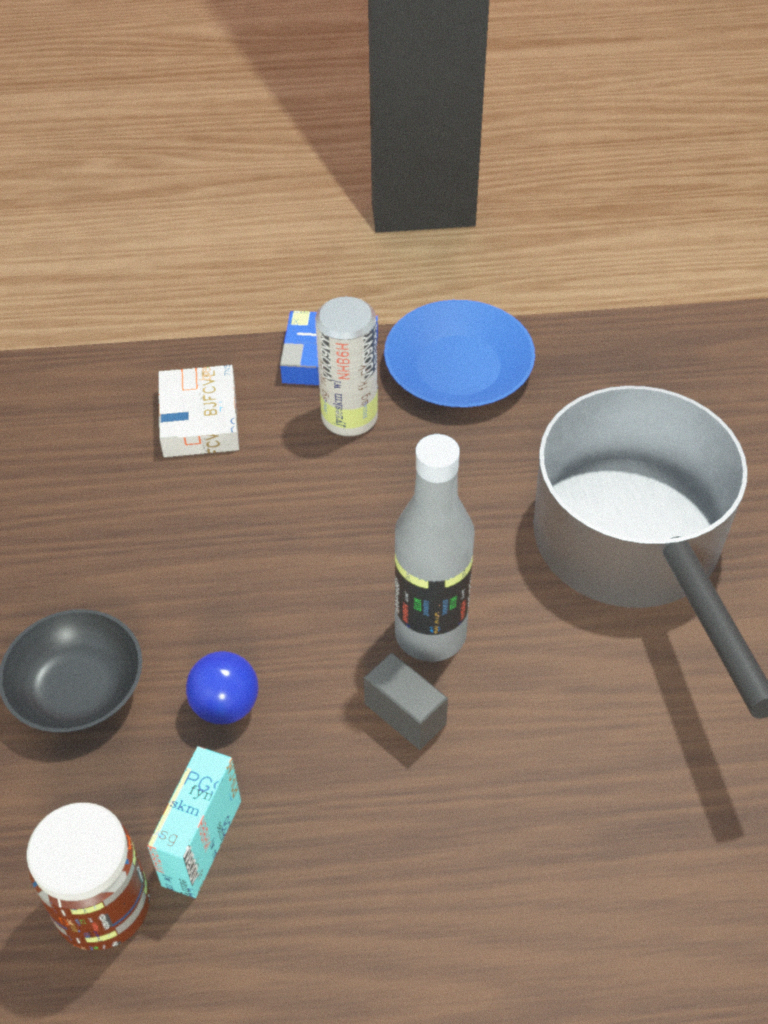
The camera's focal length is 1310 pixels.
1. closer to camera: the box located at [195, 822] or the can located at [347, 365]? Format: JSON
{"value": "box"}
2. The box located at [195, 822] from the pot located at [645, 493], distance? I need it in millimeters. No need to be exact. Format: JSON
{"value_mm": 510}
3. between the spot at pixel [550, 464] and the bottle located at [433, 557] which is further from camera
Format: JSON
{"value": "spot at pixel [550, 464]"}
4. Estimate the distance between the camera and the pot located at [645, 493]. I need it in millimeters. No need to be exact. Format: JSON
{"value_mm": 1183}
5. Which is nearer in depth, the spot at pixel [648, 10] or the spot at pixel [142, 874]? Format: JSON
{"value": "spot at pixel [142, 874]"}
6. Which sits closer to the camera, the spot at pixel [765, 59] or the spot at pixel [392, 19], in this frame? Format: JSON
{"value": "spot at pixel [392, 19]"}
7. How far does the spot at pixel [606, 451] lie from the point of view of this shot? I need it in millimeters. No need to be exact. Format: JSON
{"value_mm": 1199}
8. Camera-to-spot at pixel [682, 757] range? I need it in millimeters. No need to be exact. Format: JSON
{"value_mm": 1026}
